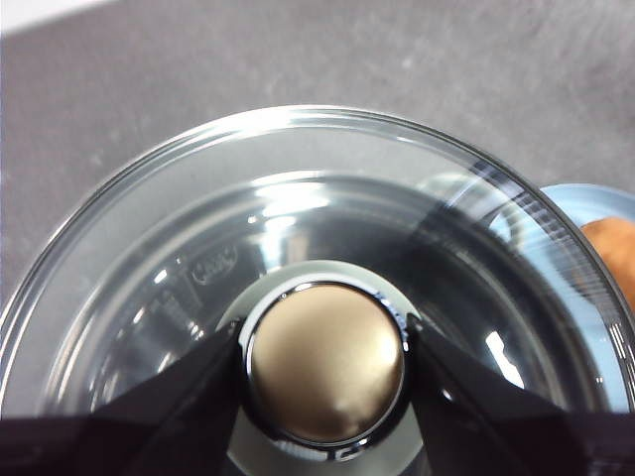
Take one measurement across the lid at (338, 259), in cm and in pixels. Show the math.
True size ≈ 19.3 cm
Edges: (37, 262), (596, 257)
Size in pixels = sqrt((596 - 37)^2 + (262 - 257)^2) = 559 px
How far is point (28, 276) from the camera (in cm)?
14.7
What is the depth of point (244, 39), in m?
0.508
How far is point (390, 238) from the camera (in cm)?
17.7
